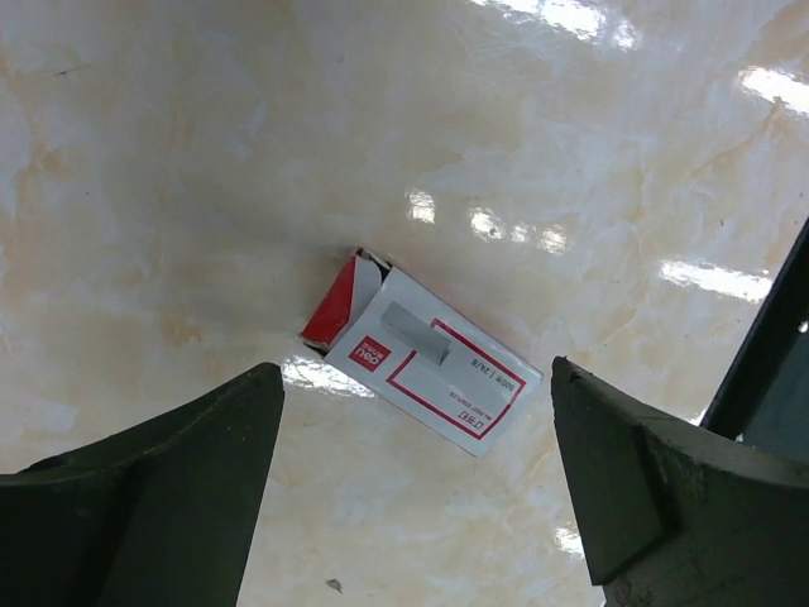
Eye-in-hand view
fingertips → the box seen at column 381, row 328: 2 cm
